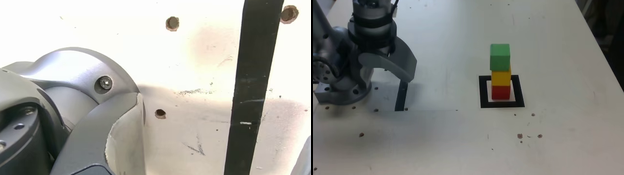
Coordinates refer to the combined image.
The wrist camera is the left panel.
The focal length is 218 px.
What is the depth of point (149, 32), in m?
0.143
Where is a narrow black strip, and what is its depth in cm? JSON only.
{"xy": [251, 93], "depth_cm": 14.6}
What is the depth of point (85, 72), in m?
0.152
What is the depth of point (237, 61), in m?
0.138
